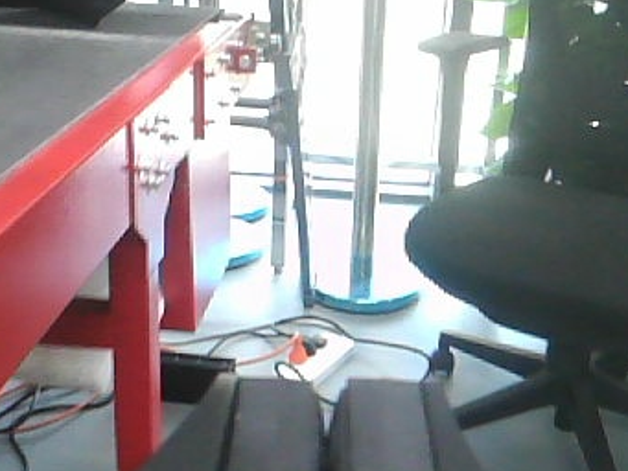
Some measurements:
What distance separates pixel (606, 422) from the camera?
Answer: Its depth is about 173.8 cm.
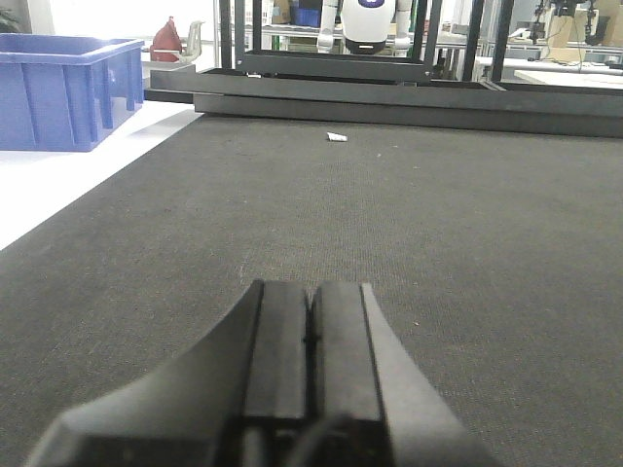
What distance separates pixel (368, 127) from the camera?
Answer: Its depth is about 92.8 cm.
